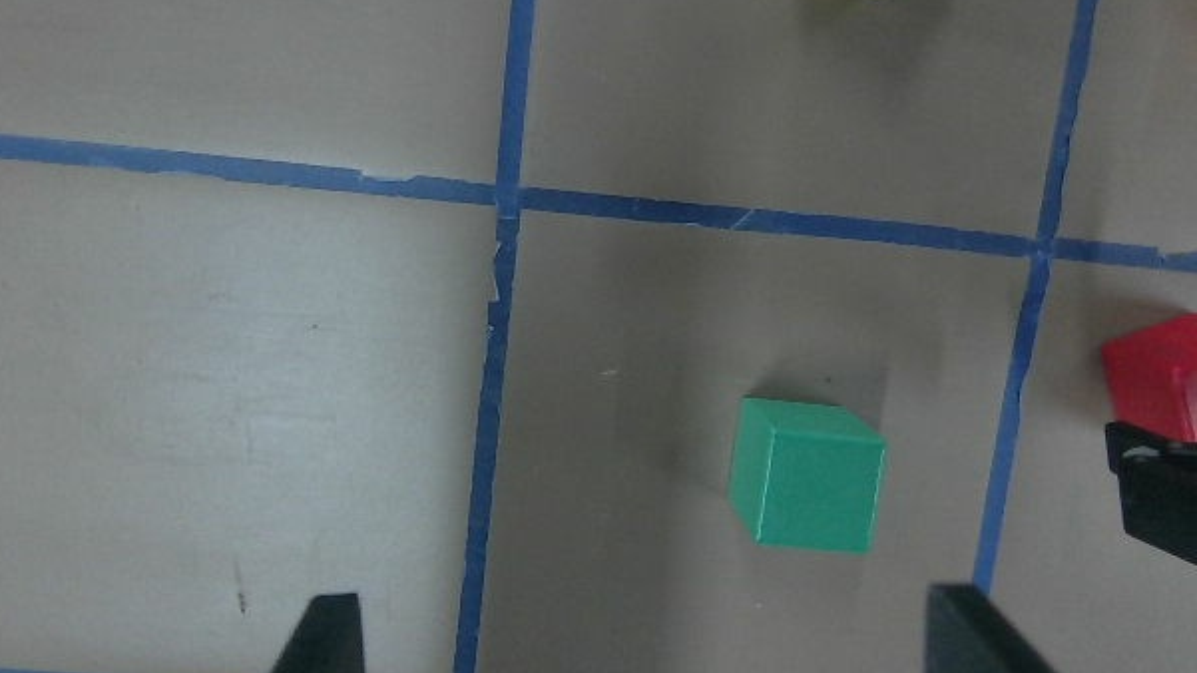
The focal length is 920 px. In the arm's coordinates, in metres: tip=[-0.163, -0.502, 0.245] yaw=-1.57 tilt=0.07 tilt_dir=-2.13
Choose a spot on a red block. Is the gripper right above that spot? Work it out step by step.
Red block: pixel (1150, 365)
Where the gripper would land: (559, 328)
Gap right in the image ~ 0.253 m
Gap up in the image ~ -0.016 m
Image right, in the arm's axes = (cos(yaw), sin(yaw)) = (cos(-1.57), sin(-1.57)) = (0.001, -1.000)
Image up, in the arm's axes = (-sin(yaw), cos(yaw)) = (1.000, 0.001)
Move = gap right * image right + gap up * image up = 0.253 * (0.001, -1.000) + (-0.016) * (1.000, 0.001) = (-0.016, -0.253) m
Target = tip + move = (-0.163, -0.502) + (-0.016, -0.253) = (-0.179, -0.755) m
Distance to move = sqrt((-0.016)**2 + (-0.253)**2) = 0.254 m
Lined up (within 0.02 m)? 0.254 >= 0.02, so no
